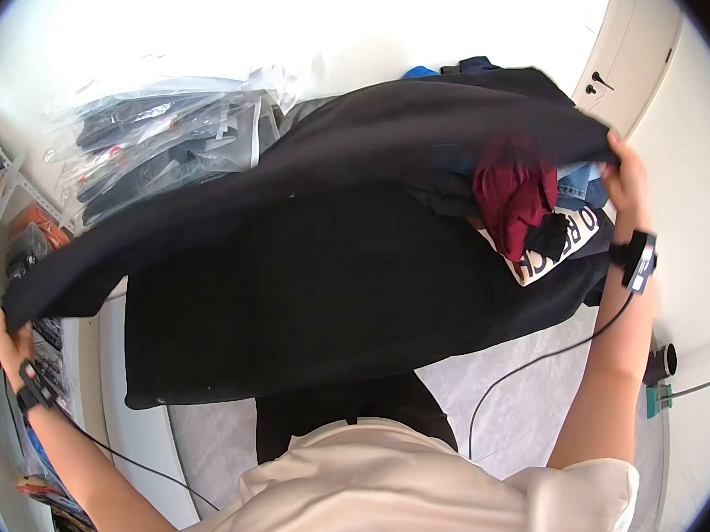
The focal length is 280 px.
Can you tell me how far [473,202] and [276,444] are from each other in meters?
0.626

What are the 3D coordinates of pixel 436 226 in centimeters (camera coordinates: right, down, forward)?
(15.1, -7.3, 50.1)

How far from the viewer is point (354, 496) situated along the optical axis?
183mm

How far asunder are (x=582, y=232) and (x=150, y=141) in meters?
0.789

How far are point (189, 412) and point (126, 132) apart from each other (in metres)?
1.130

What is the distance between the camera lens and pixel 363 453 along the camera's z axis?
258 millimetres

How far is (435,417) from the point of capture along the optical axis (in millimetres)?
541

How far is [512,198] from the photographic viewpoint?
0.426m

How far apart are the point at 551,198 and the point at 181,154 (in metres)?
0.609

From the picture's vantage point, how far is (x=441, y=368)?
1097 mm

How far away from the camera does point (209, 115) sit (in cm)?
31.8

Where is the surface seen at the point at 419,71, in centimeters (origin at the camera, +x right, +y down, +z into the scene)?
(17.2, -50.5, 58.6)

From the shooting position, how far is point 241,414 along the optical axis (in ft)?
3.210

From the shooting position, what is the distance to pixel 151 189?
0.345m

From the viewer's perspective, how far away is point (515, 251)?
16.71 inches

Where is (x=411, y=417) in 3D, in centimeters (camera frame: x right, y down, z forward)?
(11.8, 30.7, 50.3)
